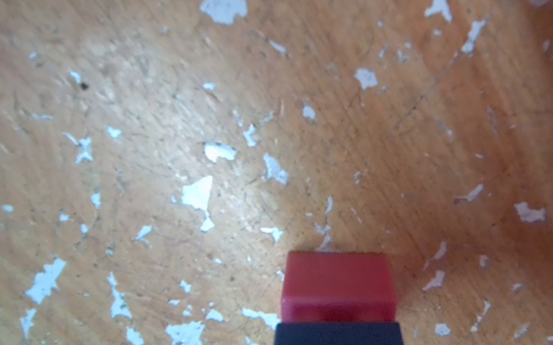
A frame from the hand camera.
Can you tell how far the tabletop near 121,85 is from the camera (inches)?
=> 3.8 inches
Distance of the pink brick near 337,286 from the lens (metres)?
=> 0.096 metres
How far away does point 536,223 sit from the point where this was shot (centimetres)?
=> 9.5 centimetres
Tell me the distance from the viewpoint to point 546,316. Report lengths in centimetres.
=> 10.8 centimetres
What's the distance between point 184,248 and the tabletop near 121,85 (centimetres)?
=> 4.7 centimetres
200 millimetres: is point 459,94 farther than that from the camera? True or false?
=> false
